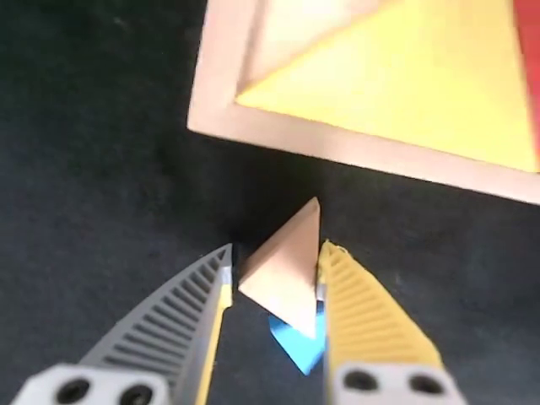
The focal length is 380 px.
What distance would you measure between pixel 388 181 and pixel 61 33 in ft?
0.318

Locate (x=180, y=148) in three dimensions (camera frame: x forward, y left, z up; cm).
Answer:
(10.7, 2.2, 1.4)

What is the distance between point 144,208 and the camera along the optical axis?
0.115m

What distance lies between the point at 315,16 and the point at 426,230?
0.080 m

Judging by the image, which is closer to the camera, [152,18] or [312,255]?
[152,18]

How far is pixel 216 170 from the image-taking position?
0.365 ft

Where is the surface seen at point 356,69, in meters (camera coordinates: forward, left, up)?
(0.099, -0.025, 0.033)

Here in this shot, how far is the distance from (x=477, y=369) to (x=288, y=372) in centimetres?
8.9

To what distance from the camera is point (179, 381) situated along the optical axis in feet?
0.242

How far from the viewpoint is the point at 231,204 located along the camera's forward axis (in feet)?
0.383

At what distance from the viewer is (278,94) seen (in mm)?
99

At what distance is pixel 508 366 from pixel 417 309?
71mm

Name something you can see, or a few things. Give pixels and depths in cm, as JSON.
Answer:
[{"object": "small triangle", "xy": [285, 272], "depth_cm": 11.6}]

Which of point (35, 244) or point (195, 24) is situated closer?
point (195, 24)

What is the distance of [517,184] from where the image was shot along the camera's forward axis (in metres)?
0.122

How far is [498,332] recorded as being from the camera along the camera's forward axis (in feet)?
0.538

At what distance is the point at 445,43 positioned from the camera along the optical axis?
0.098 m

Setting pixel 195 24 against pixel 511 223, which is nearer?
pixel 195 24
